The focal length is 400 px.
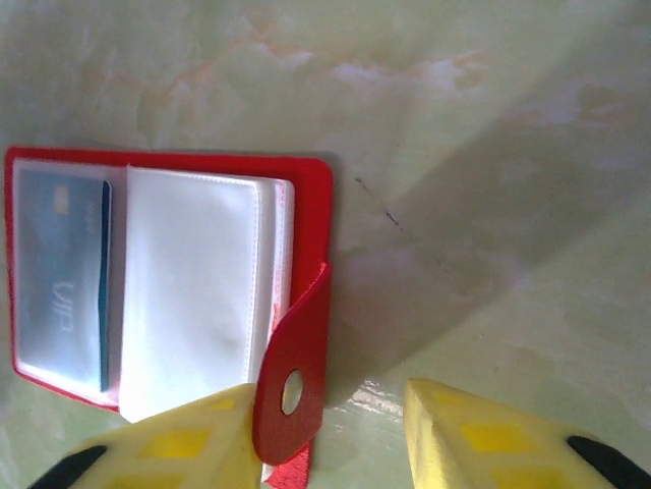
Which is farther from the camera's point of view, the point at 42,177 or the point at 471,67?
the point at 42,177

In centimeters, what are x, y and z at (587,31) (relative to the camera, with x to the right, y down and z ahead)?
(5.8, -4.8, 8.8)

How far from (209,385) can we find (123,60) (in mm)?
127

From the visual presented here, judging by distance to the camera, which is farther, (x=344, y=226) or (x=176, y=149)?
(x=176, y=149)

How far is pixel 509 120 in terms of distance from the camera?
3.79 inches

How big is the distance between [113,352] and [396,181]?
12.6cm

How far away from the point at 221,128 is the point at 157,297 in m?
0.064

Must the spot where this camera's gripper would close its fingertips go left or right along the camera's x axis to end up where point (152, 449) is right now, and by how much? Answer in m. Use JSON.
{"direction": "left", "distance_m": 0.032}

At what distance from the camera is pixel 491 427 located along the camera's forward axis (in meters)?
0.071

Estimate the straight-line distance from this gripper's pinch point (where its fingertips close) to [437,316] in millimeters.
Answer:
36

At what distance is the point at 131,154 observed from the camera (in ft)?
0.493

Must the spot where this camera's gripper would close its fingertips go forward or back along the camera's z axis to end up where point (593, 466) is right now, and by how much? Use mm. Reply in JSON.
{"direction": "back", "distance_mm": 37}

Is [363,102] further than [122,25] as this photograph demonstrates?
No

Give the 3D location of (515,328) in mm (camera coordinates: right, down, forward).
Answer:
(47, 21, 99)

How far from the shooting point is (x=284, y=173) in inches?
4.81

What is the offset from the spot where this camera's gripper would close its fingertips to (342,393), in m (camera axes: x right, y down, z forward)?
(0.003, 0.009, 0.028)

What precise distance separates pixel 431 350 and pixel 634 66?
3.19 inches

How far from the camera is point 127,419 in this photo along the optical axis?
0.154 m

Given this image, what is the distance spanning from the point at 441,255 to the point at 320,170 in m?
0.042

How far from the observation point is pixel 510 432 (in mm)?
70

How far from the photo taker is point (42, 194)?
15.6 cm

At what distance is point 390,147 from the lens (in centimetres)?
11.0

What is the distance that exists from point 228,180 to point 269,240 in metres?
0.023

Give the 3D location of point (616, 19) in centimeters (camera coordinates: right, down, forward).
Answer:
(6.3, -4.9, 8.6)

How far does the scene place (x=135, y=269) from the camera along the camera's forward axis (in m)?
0.144

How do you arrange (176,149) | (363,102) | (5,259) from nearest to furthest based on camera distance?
(363,102) < (176,149) < (5,259)

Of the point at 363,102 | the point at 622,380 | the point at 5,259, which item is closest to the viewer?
the point at 622,380
